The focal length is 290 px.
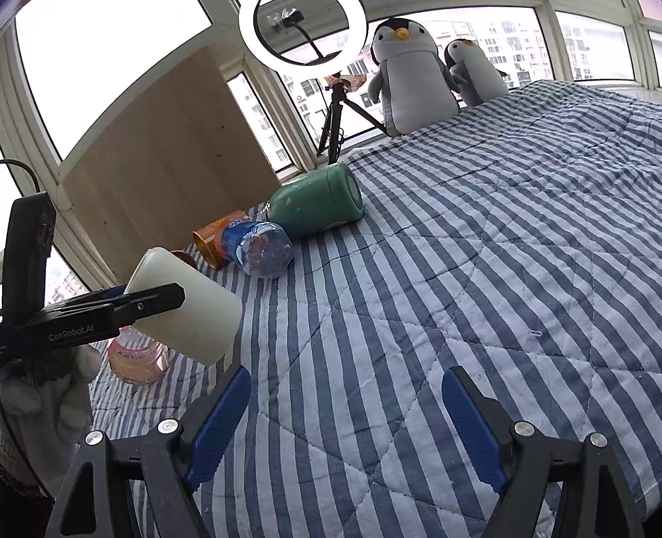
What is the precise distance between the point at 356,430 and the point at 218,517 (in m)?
0.123

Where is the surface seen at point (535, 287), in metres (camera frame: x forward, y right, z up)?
(0.168, 0.147, -0.010)

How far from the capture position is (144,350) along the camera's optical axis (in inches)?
10.85

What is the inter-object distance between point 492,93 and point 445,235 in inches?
21.24

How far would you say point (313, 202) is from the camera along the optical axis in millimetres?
331

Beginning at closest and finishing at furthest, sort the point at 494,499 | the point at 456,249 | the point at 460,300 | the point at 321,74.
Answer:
the point at 494,499
the point at 460,300
the point at 456,249
the point at 321,74

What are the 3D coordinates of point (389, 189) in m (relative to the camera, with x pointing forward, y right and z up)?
(0.384, 0.081, 0.112)

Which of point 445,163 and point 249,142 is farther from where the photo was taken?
point 249,142

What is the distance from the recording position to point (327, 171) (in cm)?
32.7

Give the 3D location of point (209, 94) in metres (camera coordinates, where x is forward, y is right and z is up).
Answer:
(0.497, -0.263, 0.381)

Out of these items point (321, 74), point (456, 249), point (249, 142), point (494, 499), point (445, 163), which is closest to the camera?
point (494, 499)

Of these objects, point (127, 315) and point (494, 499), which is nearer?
point (494, 499)

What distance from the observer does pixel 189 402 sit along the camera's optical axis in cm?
23.5

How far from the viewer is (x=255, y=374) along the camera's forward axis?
22.7cm

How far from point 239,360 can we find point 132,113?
2.104ft

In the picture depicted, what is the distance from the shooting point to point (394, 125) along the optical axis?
0.583 m

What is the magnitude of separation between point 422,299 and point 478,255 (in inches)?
2.55

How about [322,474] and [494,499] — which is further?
[322,474]

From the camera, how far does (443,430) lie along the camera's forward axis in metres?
0.130

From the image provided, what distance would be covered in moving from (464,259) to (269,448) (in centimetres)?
21.1

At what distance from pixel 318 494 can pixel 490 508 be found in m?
0.097

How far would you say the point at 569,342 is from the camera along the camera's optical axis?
0.126 meters

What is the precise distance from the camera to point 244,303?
0.321m
